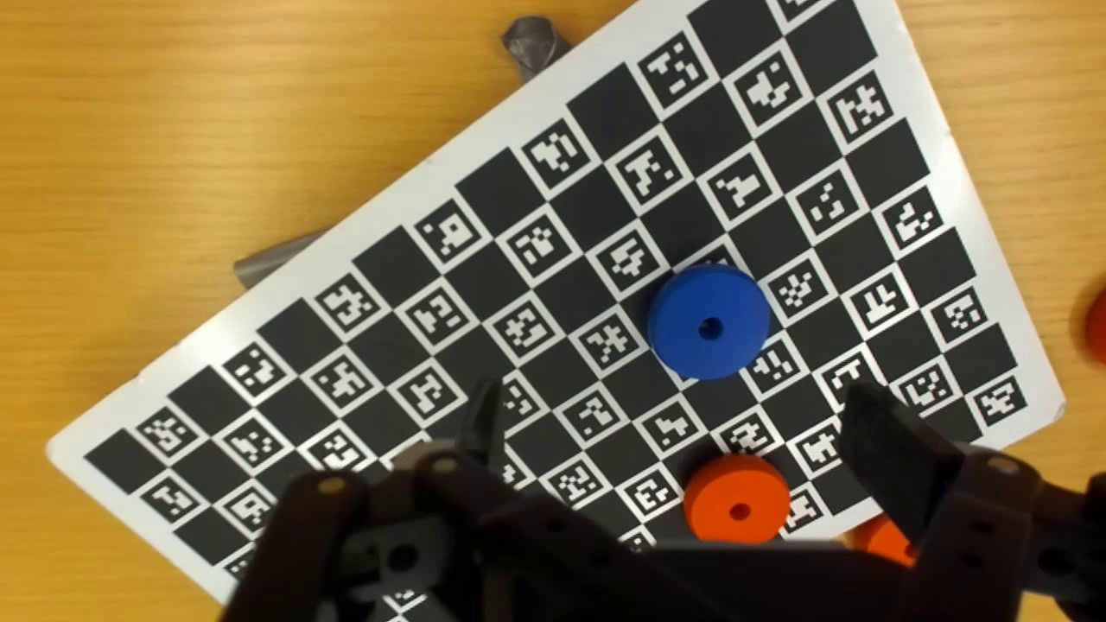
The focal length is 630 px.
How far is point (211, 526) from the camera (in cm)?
23.2
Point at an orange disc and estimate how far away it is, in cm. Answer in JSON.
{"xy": [735, 498], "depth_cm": 22.3}
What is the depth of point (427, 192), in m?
0.189
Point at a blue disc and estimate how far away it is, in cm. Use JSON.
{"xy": [708, 312], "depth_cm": 19.6}
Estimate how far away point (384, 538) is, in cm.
11.0
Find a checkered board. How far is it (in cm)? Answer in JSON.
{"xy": [727, 139], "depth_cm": 18.7}
